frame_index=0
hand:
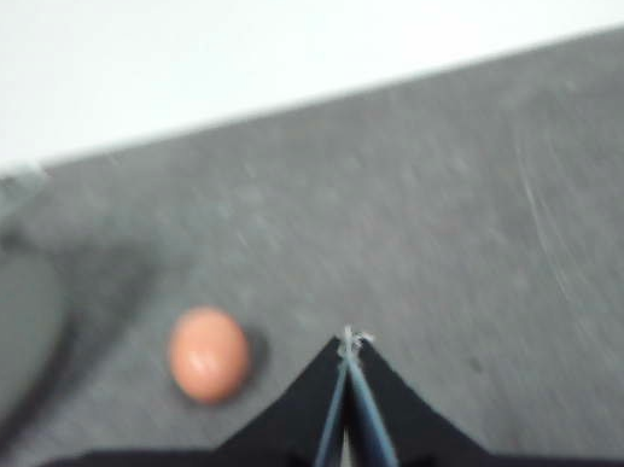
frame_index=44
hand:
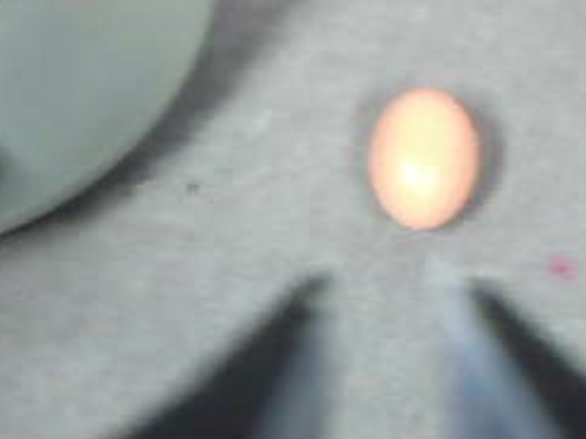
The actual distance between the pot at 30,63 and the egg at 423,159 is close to fifteen centimetres.
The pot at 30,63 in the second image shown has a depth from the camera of thirty-eight centimetres.
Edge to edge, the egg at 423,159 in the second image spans four centimetres.
